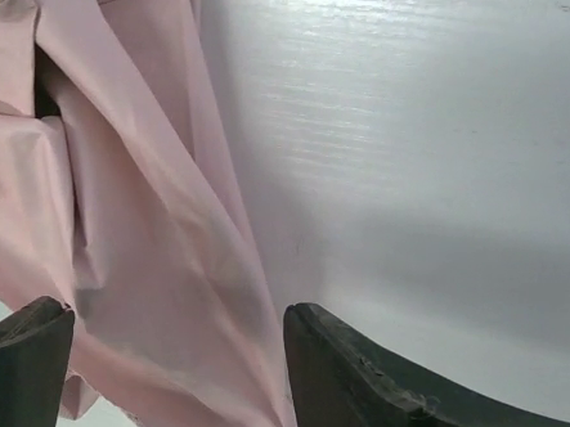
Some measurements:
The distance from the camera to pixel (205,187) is 15.7 centimeters.
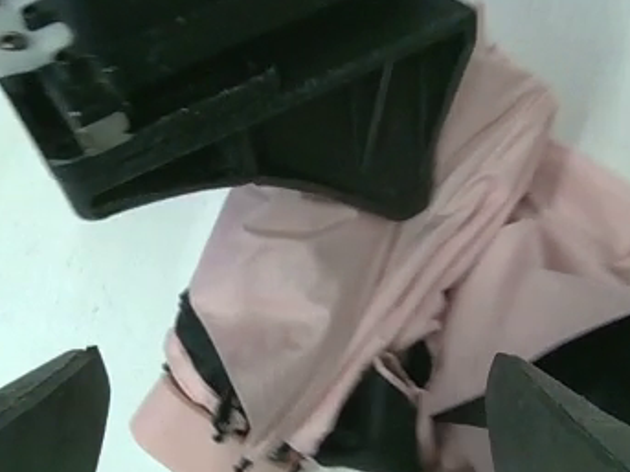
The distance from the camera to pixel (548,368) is 23.2 centimeters.
